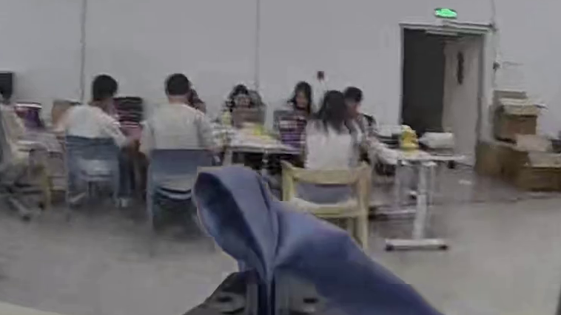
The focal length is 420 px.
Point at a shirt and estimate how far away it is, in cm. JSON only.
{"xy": [176, 128], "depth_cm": 293.6}
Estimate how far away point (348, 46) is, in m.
5.97
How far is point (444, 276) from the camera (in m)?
2.54
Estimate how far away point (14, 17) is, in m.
5.79
